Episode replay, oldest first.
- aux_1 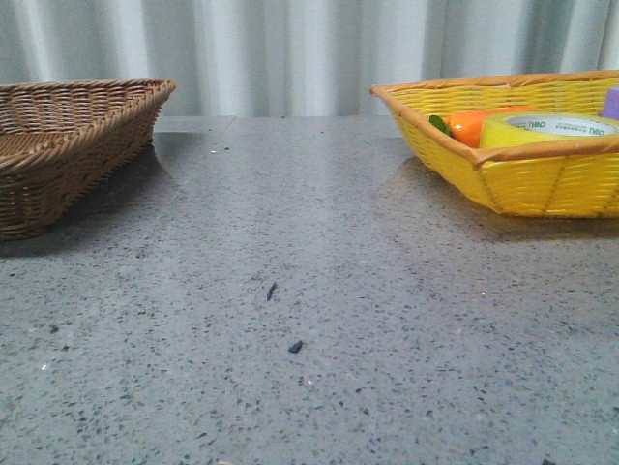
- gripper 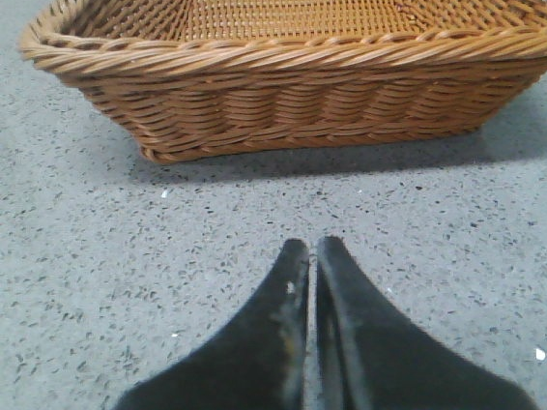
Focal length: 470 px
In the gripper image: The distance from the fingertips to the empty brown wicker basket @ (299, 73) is 9.7 cm.
